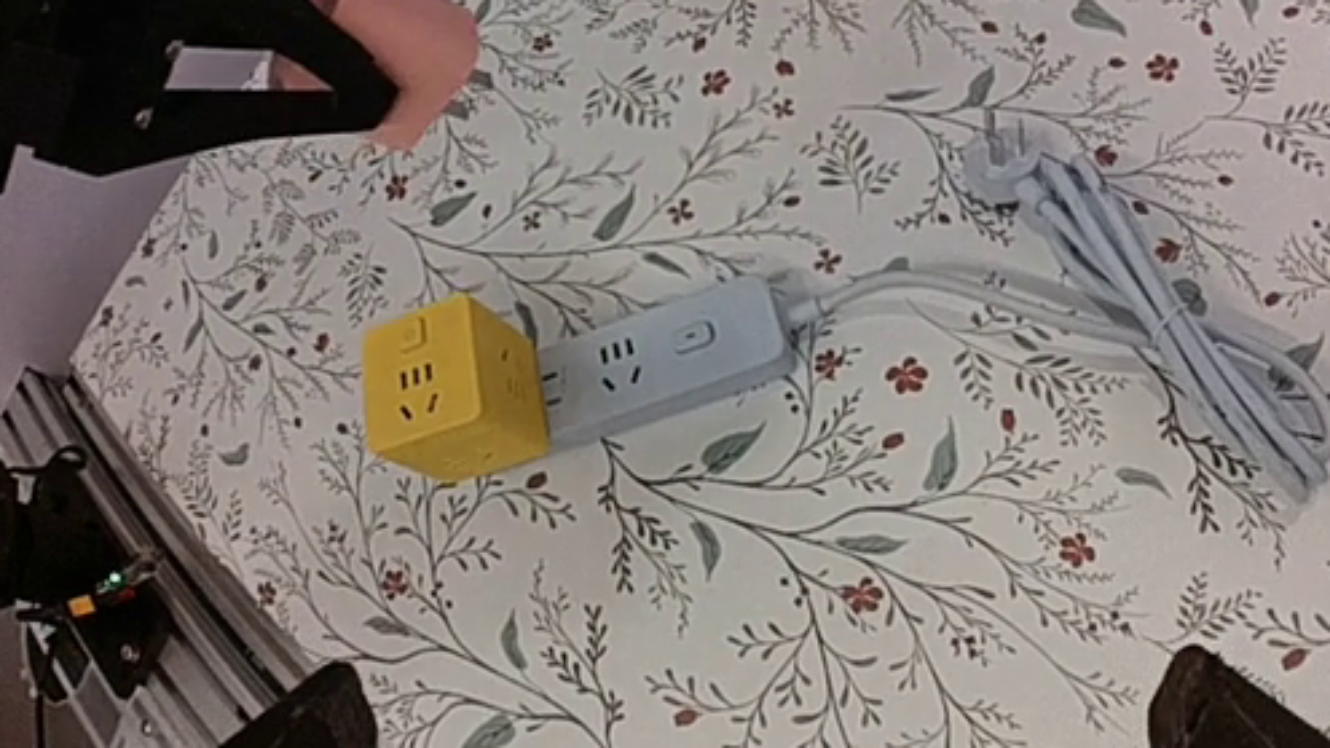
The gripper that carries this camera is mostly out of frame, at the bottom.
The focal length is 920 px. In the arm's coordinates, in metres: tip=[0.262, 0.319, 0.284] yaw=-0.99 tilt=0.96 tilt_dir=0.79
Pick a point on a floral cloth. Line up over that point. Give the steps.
Floral cloth: at (835, 631)
Spot straight below the gripper: (964, 697)
Gap right in the picture ≈ -0.051 m
Gap up in the picture ≈ 0.032 m
Picture right, in the arm's axes = (cos(yaw), sin(yaw)) = (cos(-0.99), sin(-0.99)) = (0.549, -0.836)
Picture up, in the arm's axes = (-sin(yaw), cos(yaw)) = (0.836, 0.549)
Move = gap right × picture right + gap up × picture up = -0.051 × (0.549, -0.836) + 0.032 × (0.836, 0.549) = (-0.001, 0.060) m
Goal = tip + move = (0.262, 0.319) + (-0.001, 0.060) = (0.261, 0.379) m
Length of the move = √((-0.001)² + 0.060²) = 0.060 m
Already lined up (within 0.02 m)? 0.060 ≥ 0.02, so no
